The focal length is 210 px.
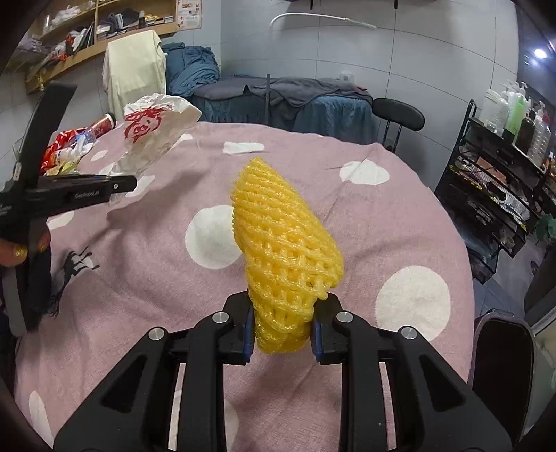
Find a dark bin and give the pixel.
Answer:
[503,354]

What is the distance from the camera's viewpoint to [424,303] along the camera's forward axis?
0.131 meters

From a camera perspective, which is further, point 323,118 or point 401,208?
point 323,118

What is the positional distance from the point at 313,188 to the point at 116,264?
0.752 ft

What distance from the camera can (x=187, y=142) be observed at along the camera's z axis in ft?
1.271

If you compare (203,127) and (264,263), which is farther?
(203,127)

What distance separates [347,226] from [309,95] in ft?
2.533

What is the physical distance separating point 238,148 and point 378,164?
214 mm

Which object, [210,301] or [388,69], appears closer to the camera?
[210,301]

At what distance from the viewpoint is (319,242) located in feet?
0.302

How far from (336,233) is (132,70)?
1.644 metres

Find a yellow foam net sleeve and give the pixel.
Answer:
[281, 239]

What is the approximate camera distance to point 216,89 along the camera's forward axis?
1.184 m

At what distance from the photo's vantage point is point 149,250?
0.619ft

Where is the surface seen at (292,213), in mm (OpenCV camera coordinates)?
(5, -5, 100)

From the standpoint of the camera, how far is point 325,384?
0.111 metres

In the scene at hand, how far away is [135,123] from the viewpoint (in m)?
0.151

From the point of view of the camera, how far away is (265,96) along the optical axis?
78.1cm

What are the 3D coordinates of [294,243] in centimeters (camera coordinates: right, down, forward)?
(0.5, 0.8, 8.9)
